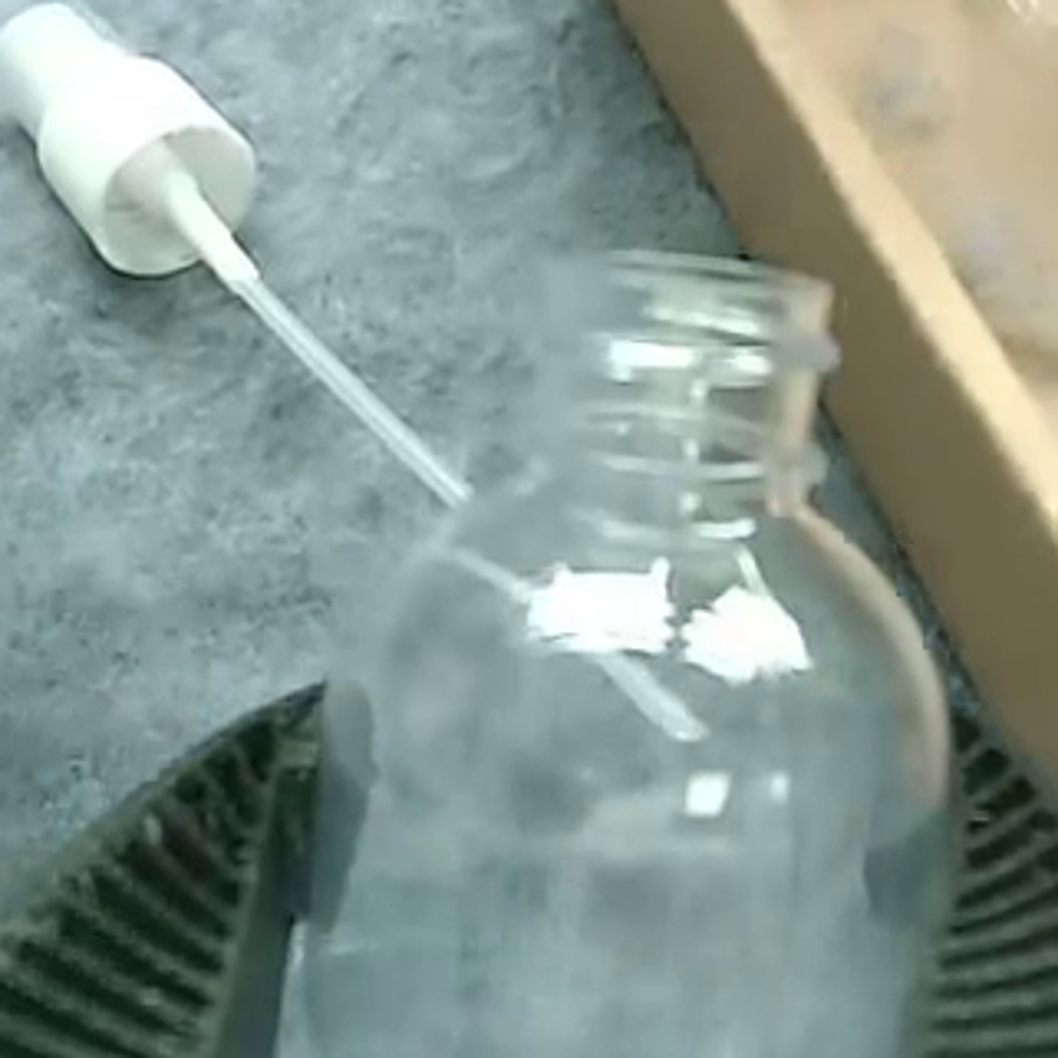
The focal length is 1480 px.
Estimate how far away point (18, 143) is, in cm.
21.0
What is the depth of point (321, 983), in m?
0.11
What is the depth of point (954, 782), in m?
0.11
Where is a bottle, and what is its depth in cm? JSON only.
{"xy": [631, 858], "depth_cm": 9.5}
